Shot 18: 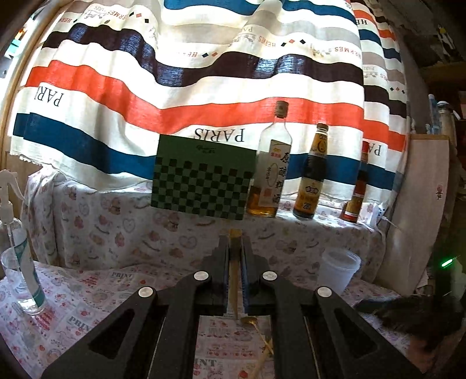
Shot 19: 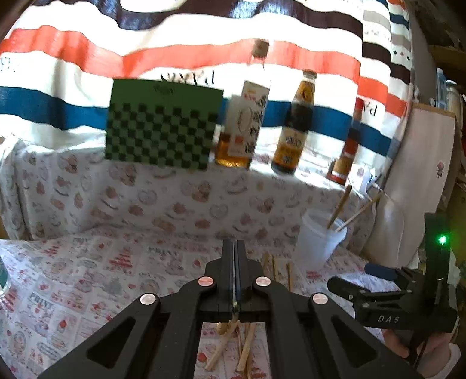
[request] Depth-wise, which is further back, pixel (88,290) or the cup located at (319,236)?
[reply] the cup located at (319,236)
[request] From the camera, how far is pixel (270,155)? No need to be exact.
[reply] roughly 0.45 metres
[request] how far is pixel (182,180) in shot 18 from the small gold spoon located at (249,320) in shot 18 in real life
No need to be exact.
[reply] roughly 0.27 metres
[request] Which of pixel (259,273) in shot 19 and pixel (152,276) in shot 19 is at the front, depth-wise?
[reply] pixel (259,273) in shot 19
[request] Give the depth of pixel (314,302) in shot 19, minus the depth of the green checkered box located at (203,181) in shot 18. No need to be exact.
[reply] -0.25 metres
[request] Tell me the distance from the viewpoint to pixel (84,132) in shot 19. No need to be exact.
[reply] roughly 0.27 metres
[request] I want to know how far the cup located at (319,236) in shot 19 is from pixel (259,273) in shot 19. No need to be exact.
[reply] roughly 0.26 metres
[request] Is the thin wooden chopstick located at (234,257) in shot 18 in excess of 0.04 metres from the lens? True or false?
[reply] true
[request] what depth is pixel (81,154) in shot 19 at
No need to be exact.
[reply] roughly 0.25 metres
